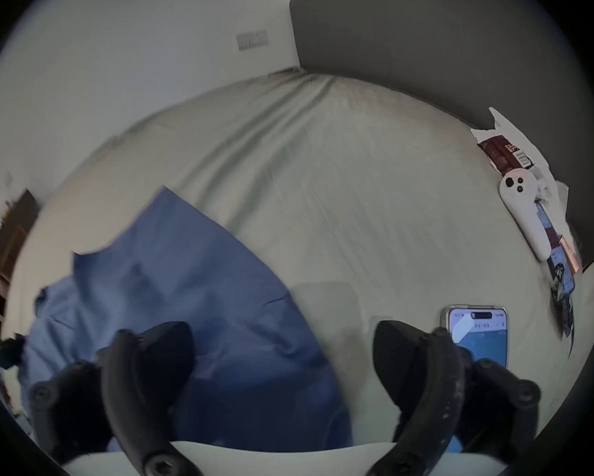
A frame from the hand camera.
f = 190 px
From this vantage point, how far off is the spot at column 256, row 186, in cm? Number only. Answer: 20.0
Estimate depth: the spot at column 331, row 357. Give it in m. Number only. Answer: 0.104
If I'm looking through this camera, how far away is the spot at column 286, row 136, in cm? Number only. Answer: 26.3
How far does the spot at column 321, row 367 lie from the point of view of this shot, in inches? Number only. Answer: 4.0
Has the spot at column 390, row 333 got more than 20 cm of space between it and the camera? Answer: No
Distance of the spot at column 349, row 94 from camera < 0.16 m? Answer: No
